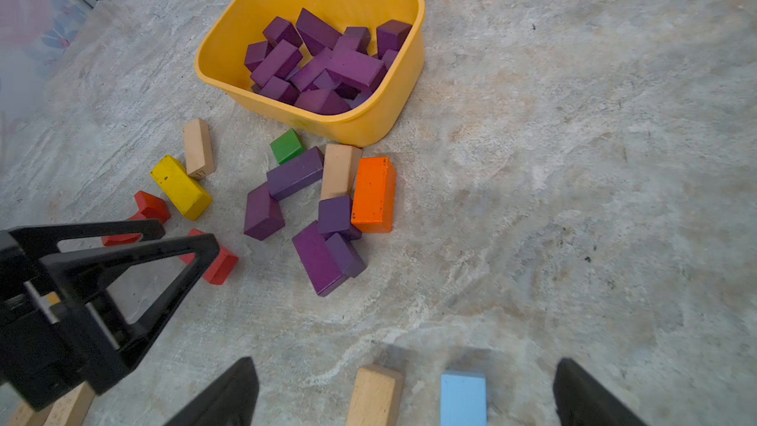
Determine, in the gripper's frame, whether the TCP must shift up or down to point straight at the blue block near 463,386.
For pointing at the blue block near 463,386, the required vertical shift in the gripper's own frame is down.
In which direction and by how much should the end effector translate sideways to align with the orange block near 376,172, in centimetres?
Around 3.7 cm to the left.
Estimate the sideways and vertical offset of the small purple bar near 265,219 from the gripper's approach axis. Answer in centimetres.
The gripper should go 15.2 cm to the left and 6.6 cm down.
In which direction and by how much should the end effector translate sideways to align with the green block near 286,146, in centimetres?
Around 14.7 cm to the left.
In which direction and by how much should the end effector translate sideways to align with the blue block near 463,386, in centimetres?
Around 3.5 cm to the right.
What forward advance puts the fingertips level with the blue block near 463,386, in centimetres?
Something like 7.7 cm.
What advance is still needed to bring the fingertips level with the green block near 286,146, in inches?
Approximately 10.8 in.
